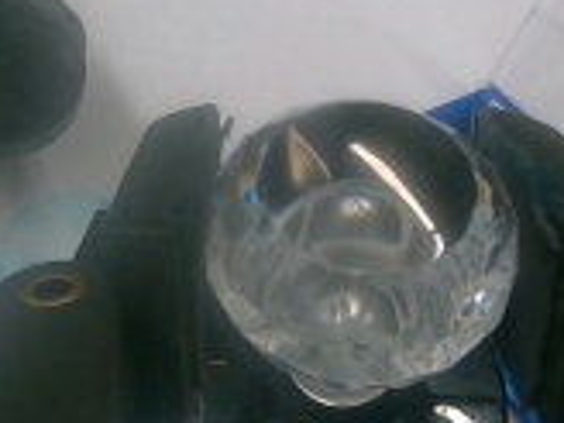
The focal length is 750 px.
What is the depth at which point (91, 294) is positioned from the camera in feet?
0.24

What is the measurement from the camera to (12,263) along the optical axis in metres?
0.25

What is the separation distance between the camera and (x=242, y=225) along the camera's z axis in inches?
3.38

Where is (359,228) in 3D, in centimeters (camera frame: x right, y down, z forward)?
(0.9, 0.2, 8.3)

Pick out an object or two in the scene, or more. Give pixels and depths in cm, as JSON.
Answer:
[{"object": "stamp", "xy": [355, 228], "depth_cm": 8.3}]

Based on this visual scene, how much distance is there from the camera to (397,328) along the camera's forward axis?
0.08 metres

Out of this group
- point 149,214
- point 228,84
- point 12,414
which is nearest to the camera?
point 12,414

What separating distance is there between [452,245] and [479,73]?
25.6cm

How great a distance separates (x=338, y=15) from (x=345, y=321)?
286 mm

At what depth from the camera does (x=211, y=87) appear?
1.012 feet

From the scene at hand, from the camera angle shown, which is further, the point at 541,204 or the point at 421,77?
the point at 421,77

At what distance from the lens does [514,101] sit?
304 millimetres

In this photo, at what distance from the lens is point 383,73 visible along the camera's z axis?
1.042ft

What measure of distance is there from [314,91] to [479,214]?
231 millimetres

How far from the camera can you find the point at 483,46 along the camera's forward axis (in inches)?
13.13

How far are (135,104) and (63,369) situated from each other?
0.25 m

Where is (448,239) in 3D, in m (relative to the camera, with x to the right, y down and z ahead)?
(0.018, 0.003, 0.083)

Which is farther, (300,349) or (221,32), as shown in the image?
(221,32)
